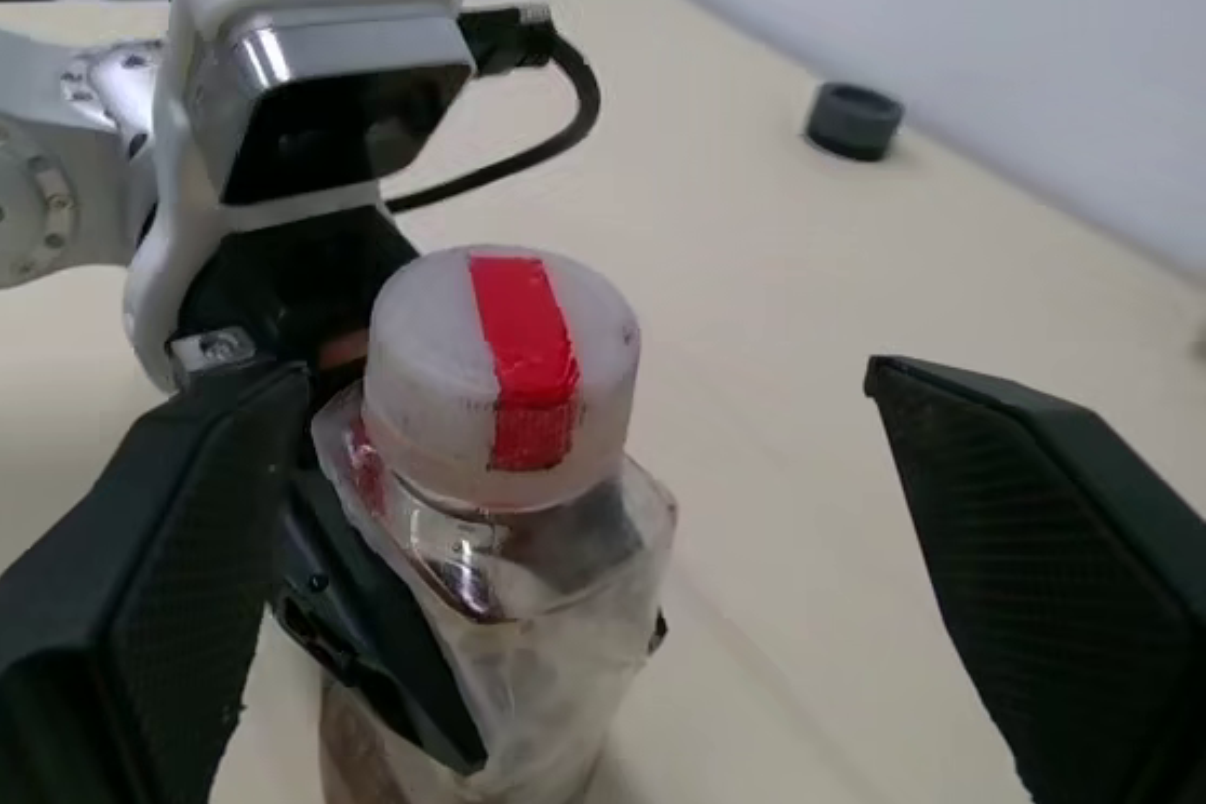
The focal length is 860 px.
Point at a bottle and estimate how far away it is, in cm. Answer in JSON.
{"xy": [474, 459], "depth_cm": 11.0}
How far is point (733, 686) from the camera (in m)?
0.27
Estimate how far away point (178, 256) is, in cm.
17.9
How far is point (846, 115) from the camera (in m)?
0.60
